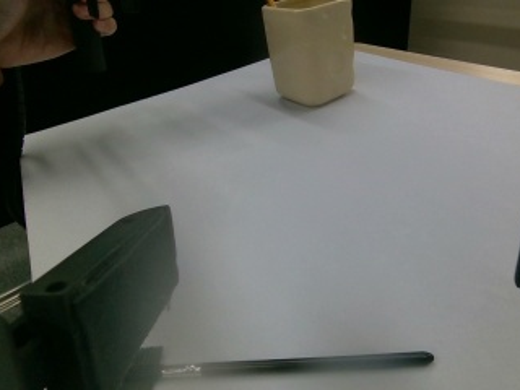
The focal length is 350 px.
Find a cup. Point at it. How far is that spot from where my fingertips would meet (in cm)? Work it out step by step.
Where the fingertips would meet: pixel (341, 215), depth ≈ 11.2 cm
Cup: pixel (309, 28), depth ≈ 36.8 cm
Forward = object depth - fingertip depth = 36.8 - 11.2 = 25.6 cm
Right of the fingertips ≈ -1.2 cm
Down from the fingertips ≈ -18.0 cm
Total distance = √(forward² + right² + down²) = √(25.6² + (-1.2)² + (-18.0)²) = 31.3 cm
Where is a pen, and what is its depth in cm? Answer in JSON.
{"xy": [405, 359], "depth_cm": 17.1}
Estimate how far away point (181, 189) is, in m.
0.319
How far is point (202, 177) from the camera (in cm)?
33.1
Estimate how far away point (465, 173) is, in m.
0.288
